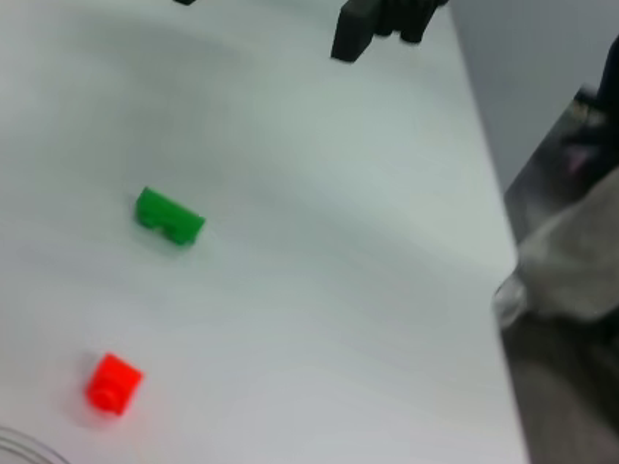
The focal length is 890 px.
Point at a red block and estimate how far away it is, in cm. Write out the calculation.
Pixel: (113, 385)
Edge pixels: (99, 409), (125, 363)
Span in pixels = √((125 − 99)² + (409 − 363)²) = 53 px
Actual span ≈ 1.9 cm
Distance = focal length × actual span / span in pixels = 890 × 1.9 / 53 = 31.9 cm
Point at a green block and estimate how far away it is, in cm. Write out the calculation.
Pixel: (158, 214)
Edge pixels: (136, 202), (196, 234)
Span in pixels = √((196 − 136)² + (234 − 202)²) = 68 px
Actual span ≈ 3.1 cm
Distance = focal length × actual span / span in pixels = 890 × 3.1 / 68 = 40.6 cm
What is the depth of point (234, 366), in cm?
36.4
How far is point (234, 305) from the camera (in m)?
0.39
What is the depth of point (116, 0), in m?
0.58
